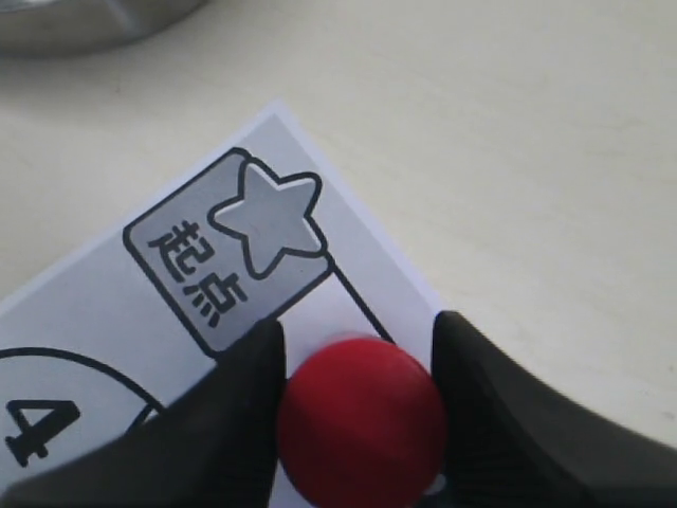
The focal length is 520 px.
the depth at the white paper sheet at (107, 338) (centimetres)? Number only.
16.4
